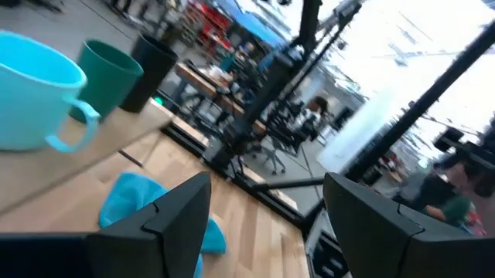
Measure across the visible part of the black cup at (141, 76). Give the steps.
True size: about 14.3 cm
Endpoints: (123, 109), (161, 42)
Size in pixels = sqrt((161 - 123)^2 + (109 - 42)^2) = 77 px
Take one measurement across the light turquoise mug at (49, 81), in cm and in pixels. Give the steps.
True size: about 10.5 cm
Endpoints: (49, 48), (49, 144)
Size in pixels = 144 - 48 = 96 px
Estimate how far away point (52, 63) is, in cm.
27.2
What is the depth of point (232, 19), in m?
4.930
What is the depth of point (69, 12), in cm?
377.3
